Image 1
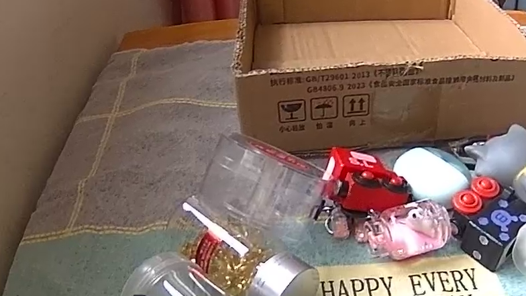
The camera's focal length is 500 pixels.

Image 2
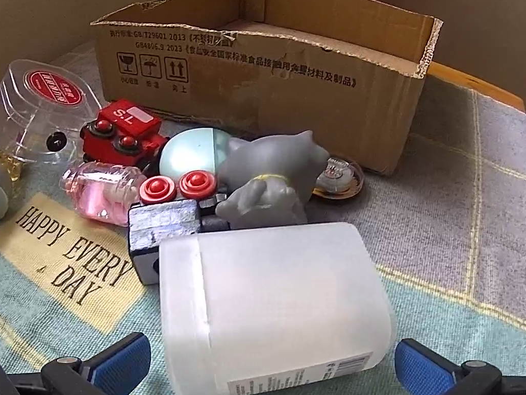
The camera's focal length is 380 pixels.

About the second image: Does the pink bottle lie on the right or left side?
Left

